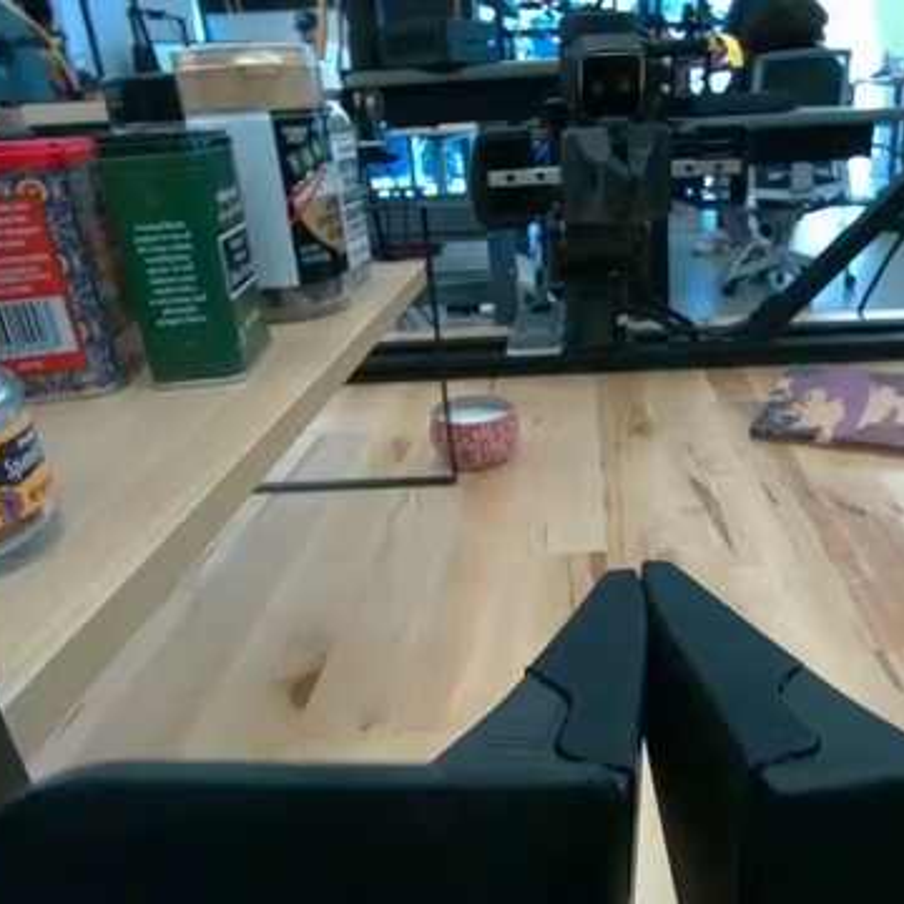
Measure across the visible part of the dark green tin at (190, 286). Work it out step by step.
Real span ≈ 8.1 cm
Opposite edges: (159, 130), (209, 381)
Span in the image = √((209 - 159)² + (381 - 130)²) = 256 px
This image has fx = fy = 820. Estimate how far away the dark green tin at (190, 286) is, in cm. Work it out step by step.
Depth = focal length × real span / span in the image = 820 × 8.1 / 256 = 25.9 cm
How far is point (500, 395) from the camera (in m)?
0.711
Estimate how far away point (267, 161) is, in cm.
33.0
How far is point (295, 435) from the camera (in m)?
0.264
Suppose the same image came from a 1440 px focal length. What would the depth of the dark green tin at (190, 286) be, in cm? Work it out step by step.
Depth = focal length × real span / span in the image = 1440 × 8.1 / 256 = 45.6 cm
